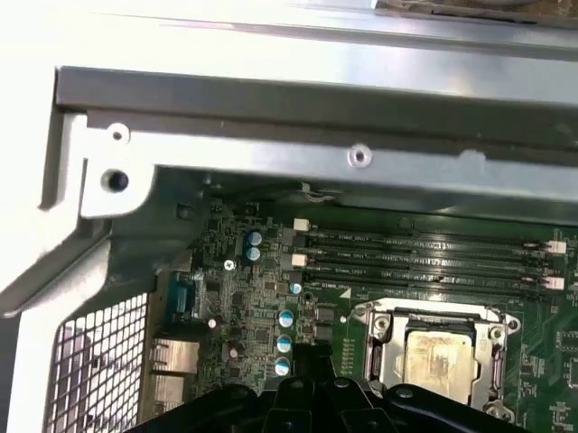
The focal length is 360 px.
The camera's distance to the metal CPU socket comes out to 0.210 m.
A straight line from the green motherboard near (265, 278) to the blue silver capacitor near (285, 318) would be 0.028 m long.
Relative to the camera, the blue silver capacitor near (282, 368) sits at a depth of 0.213 m.
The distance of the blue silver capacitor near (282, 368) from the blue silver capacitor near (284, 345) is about 0.015 m.
